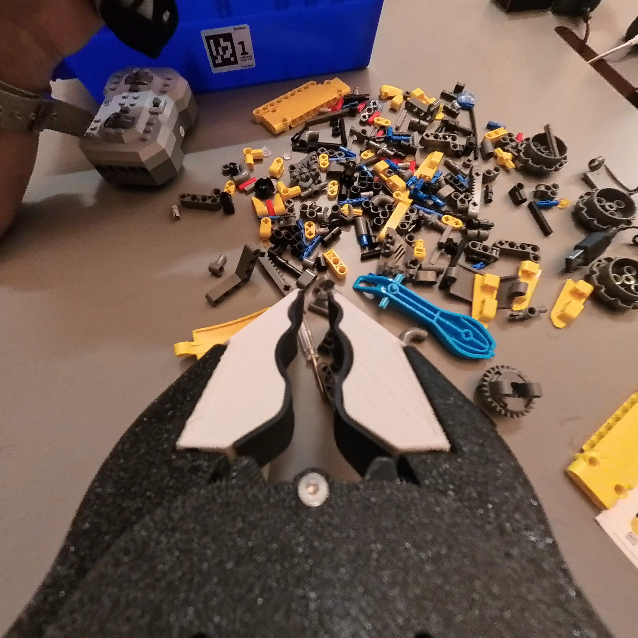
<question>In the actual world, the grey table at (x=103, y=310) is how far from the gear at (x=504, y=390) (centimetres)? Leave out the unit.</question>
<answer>25.3</answer>
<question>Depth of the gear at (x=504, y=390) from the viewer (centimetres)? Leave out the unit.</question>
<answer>14.5</answer>
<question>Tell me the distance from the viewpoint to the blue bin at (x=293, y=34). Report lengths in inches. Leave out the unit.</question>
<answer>9.3</answer>
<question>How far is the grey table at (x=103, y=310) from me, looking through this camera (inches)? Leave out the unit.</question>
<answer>7.2</answer>
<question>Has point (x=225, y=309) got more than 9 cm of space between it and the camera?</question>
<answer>Yes.</answer>
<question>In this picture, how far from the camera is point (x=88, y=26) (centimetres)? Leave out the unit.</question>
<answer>15.3</answer>
